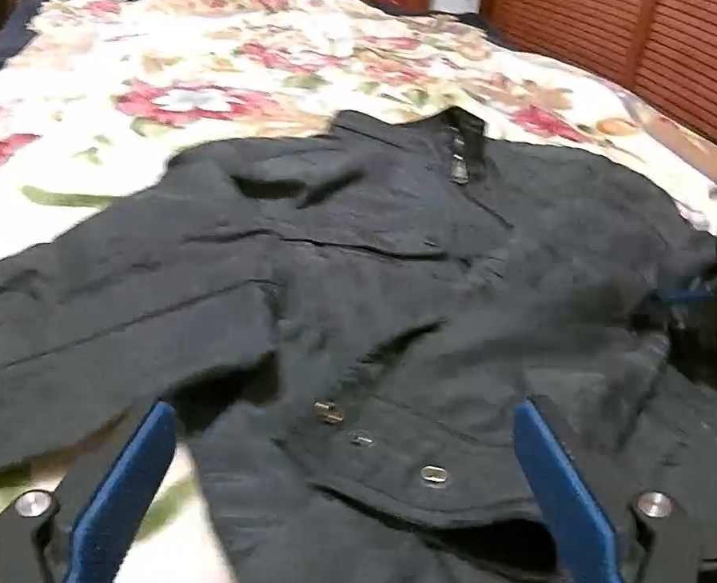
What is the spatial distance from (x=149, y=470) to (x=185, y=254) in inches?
7.67

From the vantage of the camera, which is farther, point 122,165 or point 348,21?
point 348,21

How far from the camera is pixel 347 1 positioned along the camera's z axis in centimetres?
130.7

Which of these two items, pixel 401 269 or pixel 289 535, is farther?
pixel 401 269

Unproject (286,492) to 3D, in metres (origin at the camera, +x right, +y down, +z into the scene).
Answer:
(-0.028, 0.080, 0.186)

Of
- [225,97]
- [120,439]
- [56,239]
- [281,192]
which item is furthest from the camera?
[225,97]

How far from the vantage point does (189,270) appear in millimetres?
261

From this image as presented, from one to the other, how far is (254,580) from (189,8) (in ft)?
4.307

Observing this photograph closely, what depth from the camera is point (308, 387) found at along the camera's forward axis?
0.240 meters

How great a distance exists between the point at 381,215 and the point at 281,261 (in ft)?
0.433

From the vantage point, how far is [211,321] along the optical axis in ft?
0.767

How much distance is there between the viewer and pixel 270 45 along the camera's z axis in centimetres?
85.1

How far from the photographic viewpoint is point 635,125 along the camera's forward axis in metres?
0.727

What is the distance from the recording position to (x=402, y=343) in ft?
0.839

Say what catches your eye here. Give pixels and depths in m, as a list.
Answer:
- dark jacket (356, 299): 0.287 m
- floral bedspread (117, 83): 0.572 m

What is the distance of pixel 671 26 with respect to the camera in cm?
87.1

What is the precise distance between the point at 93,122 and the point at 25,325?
0.329 meters

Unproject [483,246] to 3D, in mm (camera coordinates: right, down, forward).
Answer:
(99, -35, 382)
